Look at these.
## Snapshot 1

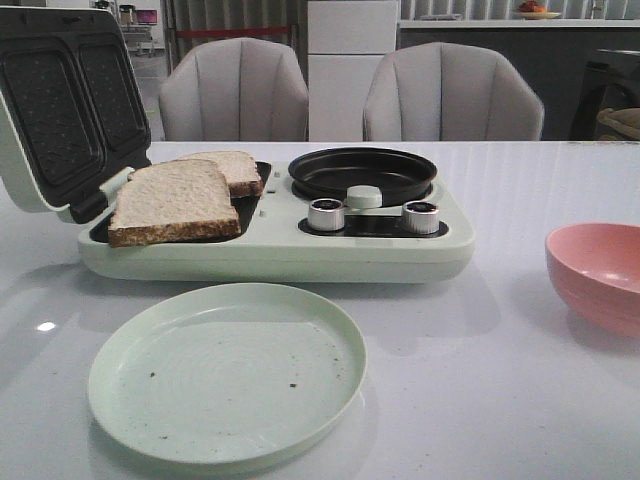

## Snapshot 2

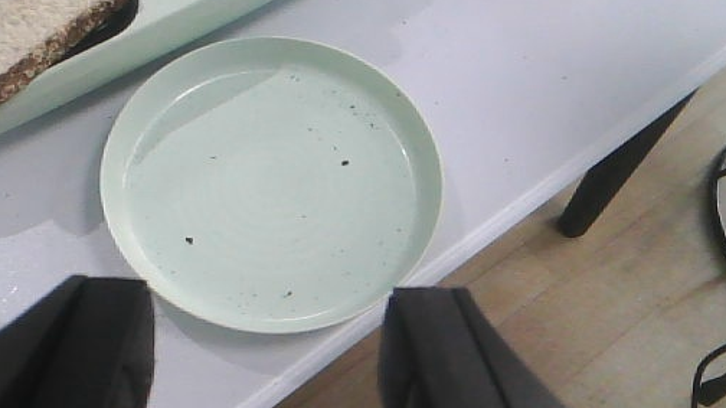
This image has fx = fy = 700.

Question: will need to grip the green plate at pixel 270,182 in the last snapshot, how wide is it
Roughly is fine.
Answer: 184 millimeters

